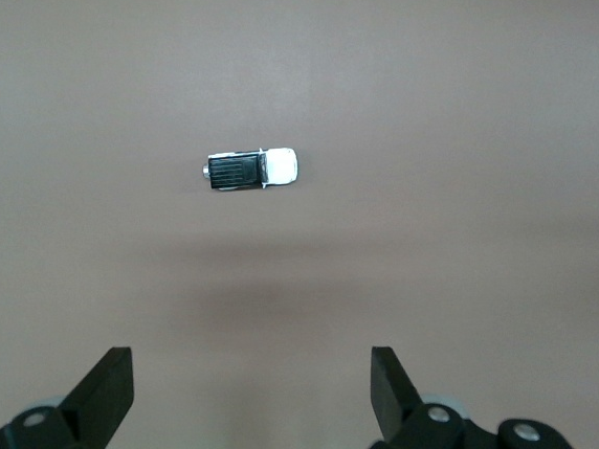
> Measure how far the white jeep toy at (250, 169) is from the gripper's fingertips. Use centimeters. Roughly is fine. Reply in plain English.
43 cm, roughly.
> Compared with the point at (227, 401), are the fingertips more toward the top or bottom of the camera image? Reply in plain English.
The fingertips are closer to the top edge than the point at (227, 401).
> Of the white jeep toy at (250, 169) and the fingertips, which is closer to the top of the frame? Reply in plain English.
The white jeep toy at (250, 169) is nearer the top of the frame than the fingertips.
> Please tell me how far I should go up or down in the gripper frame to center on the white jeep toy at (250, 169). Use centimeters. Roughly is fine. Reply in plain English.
Move the gripper 7 cm up.
